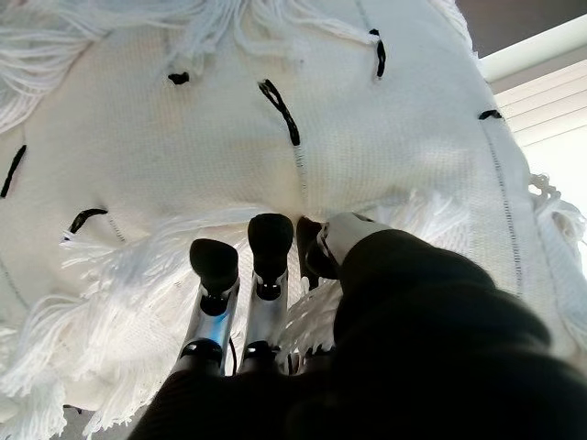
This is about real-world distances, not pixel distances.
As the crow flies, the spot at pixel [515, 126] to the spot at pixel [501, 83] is twenty-two centimetres.
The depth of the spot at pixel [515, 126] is one hundred forty-three centimetres.
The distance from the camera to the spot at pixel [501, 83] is one hundred forty centimetres.
